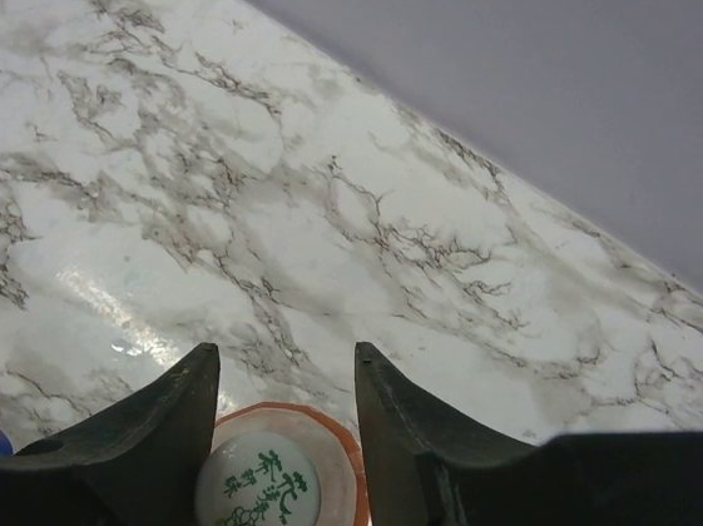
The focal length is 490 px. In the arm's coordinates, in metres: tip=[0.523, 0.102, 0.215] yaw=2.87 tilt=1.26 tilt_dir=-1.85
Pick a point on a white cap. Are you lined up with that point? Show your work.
White cap: at (258, 494)
Spot straight below the gripper: (289, 430)
Gap right in the picture: about -0.005 m
Gap up in the picture: about -0.039 m
Picture right, in the arm's axes = (cos(yaw), sin(yaw)) = (cos(2.87), sin(2.87)) = (-0.963, 0.268)
Picture up, in the arm's axes = (-sin(yaw), cos(yaw)) = (-0.268, -0.963)
Move = gap right * picture right + gap up * picture up = -0.005 * (-0.963, 0.268) + (-0.039) * (-0.268, -0.963) = (0.015, 0.036) m
Target = tip + move = (0.523, 0.102) + (0.015, 0.036) = (0.538, 0.138) m
Length of the move = sqrt(0.015^2 + 0.036^2) = 0.039 m
Lined up (within 0.02 m)? 0.039 >= 0.02, so no
